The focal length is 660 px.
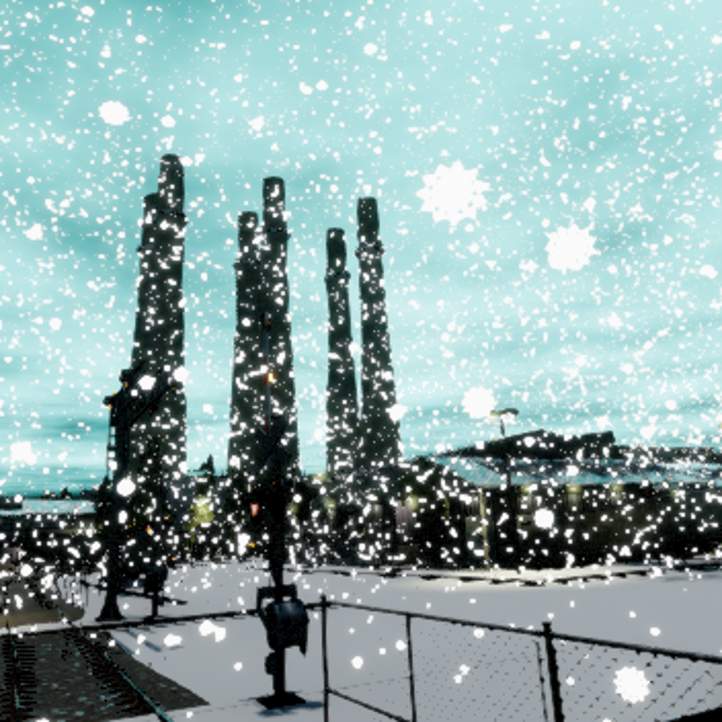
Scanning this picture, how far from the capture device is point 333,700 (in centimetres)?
1187

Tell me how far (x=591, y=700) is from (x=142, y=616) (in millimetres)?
21077

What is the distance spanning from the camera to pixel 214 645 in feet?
67.5

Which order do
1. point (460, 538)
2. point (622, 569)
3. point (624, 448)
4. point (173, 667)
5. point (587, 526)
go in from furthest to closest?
point (624, 448)
point (460, 538)
point (587, 526)
point (622, 569)
point (173, 667)

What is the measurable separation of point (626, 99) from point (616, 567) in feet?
128

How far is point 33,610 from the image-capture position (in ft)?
106

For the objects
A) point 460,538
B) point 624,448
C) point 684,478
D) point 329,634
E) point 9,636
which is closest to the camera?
point 329,634

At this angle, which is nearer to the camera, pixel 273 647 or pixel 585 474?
pixel 273 647

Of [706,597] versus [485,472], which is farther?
[485,472]

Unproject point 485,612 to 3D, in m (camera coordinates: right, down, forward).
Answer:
(4.69, 9.44, 25.19)

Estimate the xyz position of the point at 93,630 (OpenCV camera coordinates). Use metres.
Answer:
(-9.89, 9.94, 24.71)

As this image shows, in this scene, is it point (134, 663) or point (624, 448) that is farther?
point (624, 448)

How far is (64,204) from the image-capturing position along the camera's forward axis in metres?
7.80

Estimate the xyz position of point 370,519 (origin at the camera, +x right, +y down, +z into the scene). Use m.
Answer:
(0.81, 13.53, 56.75)

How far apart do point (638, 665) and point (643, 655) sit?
114cm

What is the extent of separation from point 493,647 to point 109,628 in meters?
15.0

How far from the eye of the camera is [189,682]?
15.4 metres

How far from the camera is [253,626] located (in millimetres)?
24413

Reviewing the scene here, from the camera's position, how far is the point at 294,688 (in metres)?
14.2

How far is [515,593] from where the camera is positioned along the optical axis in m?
31.4

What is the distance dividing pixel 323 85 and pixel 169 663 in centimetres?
1569

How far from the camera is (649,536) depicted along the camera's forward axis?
41734 mm

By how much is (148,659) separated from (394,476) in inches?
1433
